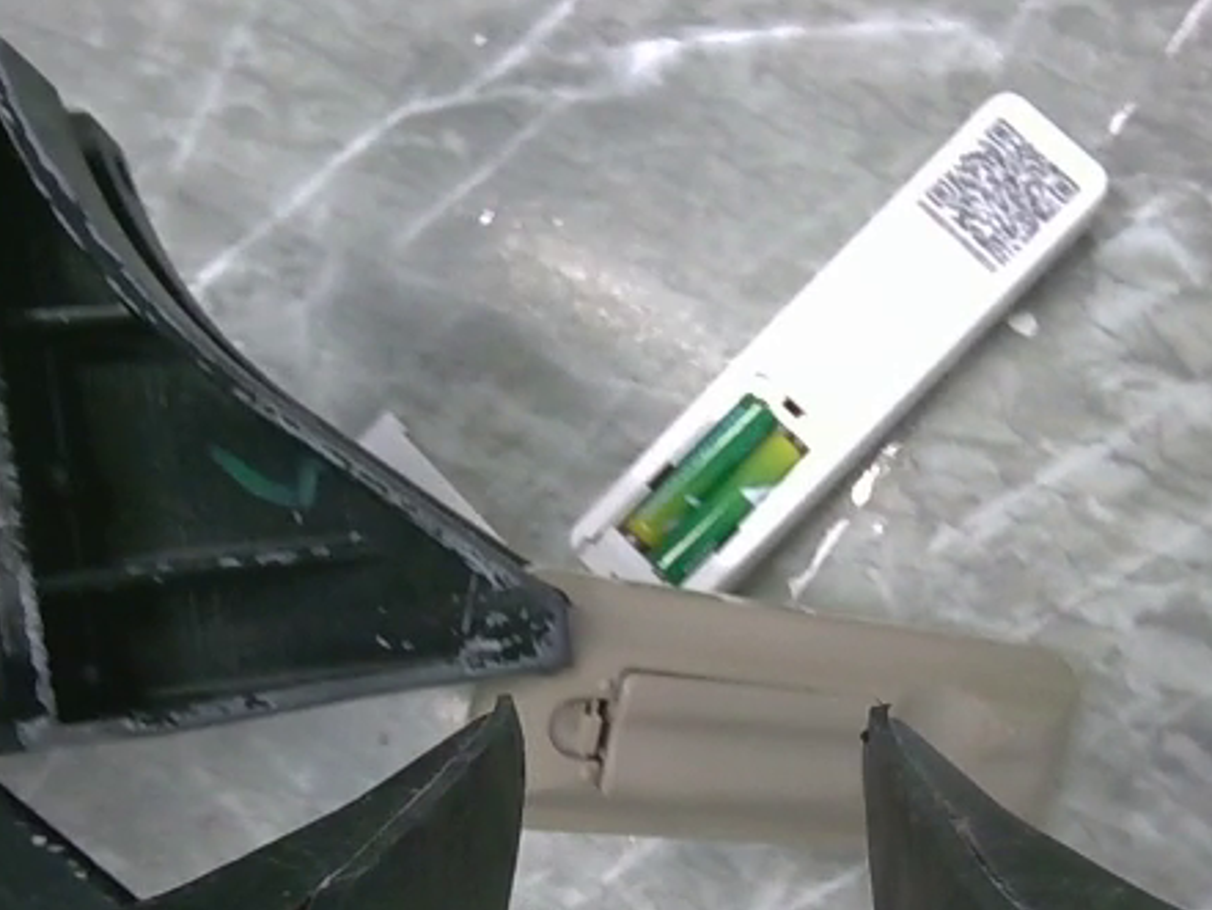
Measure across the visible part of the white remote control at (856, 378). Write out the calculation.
Actual size ≈ 3.8 cm
Edge pixels: (784, 308), (898, 419)
Size in pixels = √((898 - 784)² + (419 - 308)²) = 159 px
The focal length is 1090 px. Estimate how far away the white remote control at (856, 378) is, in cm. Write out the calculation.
Distance from the camera = focal length · actual size / size in pixels = 1090 · 3.8 / 159 = 26.1 cm
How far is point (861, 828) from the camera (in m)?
0.221
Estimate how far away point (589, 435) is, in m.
0.280
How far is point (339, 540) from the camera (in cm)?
17.8
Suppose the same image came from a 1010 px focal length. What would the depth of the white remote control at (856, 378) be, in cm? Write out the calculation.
Distance from the camera = focal length · actual size / size in pixels = 1010 · 3.8 / 159 = 24.1 cm
